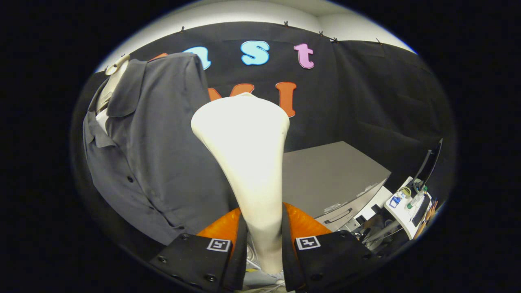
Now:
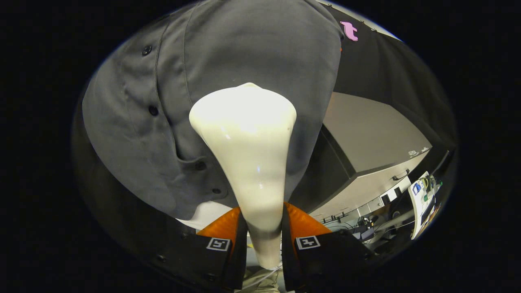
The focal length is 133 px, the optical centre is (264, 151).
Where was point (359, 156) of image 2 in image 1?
hidden
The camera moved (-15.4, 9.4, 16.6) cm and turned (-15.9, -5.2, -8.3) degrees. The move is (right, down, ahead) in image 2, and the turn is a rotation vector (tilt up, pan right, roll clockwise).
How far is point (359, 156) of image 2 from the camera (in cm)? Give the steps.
Same point in image 1: hidden, so can't triangulate
Depth ≈ 14.7 cm
